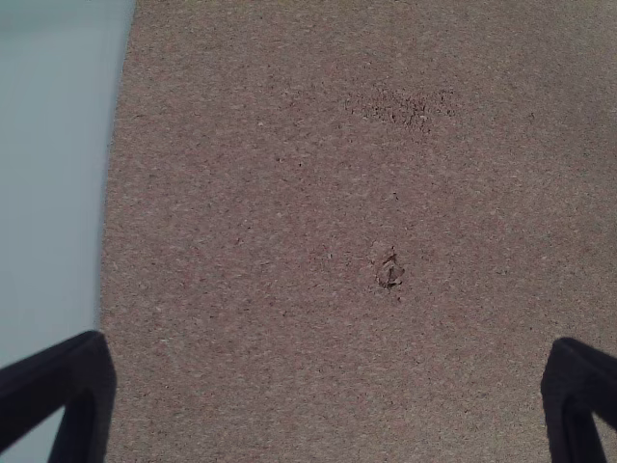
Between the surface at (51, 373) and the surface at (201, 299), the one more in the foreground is the surface at (51, 373).
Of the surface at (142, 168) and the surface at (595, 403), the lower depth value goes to the surface at (595, 403).
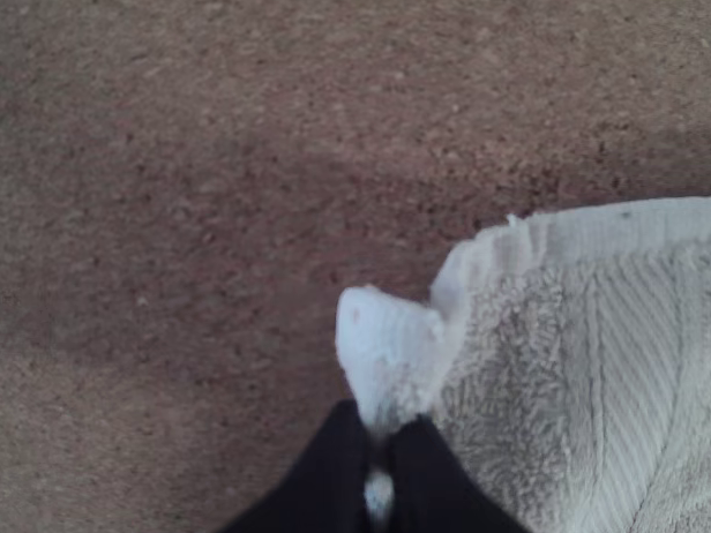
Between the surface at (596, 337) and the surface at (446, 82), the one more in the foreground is the surface at (446, 82).
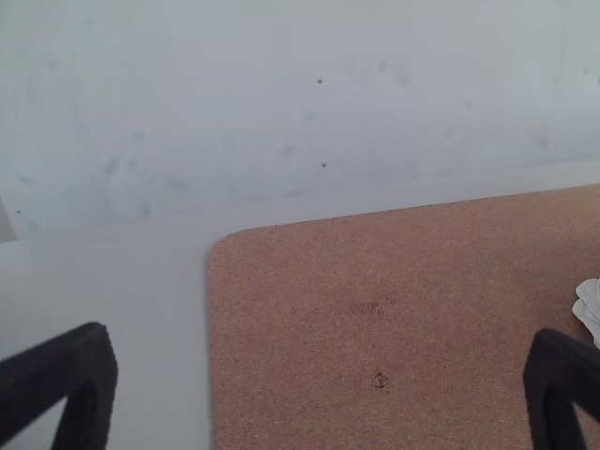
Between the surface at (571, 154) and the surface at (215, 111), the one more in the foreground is the surface at (215, 111).
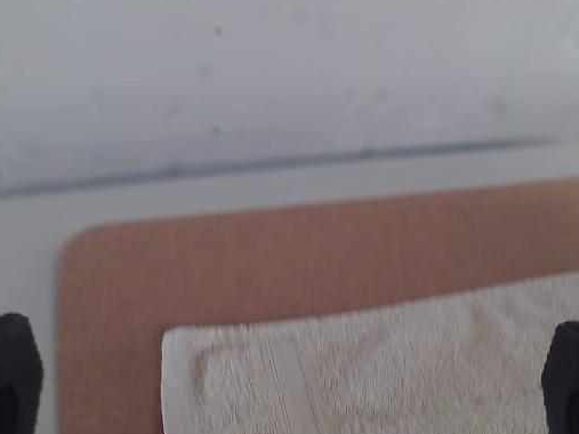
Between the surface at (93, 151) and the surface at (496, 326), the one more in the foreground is the surface at (496, 326).
